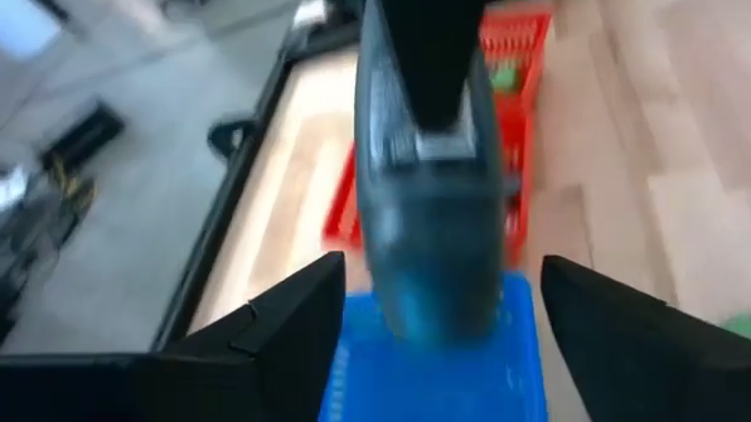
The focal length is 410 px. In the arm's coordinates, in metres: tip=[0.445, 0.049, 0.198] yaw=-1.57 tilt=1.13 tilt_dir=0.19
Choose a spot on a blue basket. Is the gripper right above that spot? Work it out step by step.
Blue basket: at (396, 383)
Where the gripper would land: (450, 281)
Offset right in the picture ≈ -0.085 m
Offset up in the picture ≈ 0.032 m, after correcting for the viewing angle (in raw pixels, the point is below the landing spot)
Picture right, in the arm's axes = (cos(yaw), sin(yaw)) = (cos(-1.57), sin(-1.57)) = (0.001, -1.000)
Picture up, in the arm's axes = (-sin(yaw), cos(yaw)) = (1.000, 0.001)
Move = offset right * picture right + offset up * picture up = -0.085 * (0.001, -1.000) + 0.032 * (1.000, 0.001) = (0.032, 0.085) m
New position = tip + move = (0.445, 0.049) + (0.032, 0.085) = (0.477, 0.134) m
Length of the move = sqrt(0.032^2 + 0.085^2) = 0.091 m
Lined up (within 0.02 m)? 0.091 >= 0.02, so no
